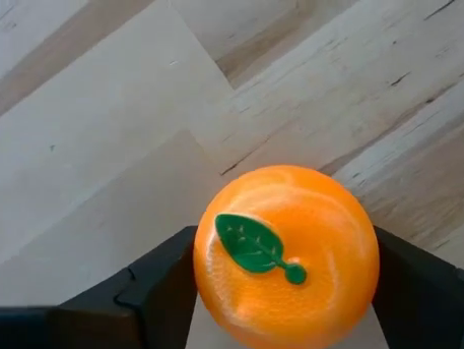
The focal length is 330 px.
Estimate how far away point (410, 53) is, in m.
0.112
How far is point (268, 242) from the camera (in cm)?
7.9
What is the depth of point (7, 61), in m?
0.113
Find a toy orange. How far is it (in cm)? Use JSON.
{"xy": [287, 249], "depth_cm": 8.0}
